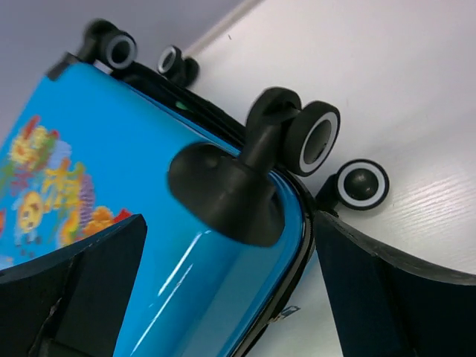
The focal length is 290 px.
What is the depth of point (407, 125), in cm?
35.8
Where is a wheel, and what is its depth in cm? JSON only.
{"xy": [362, 181], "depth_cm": 33.0}
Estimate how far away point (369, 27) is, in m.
0.42
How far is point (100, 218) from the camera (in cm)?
25.3
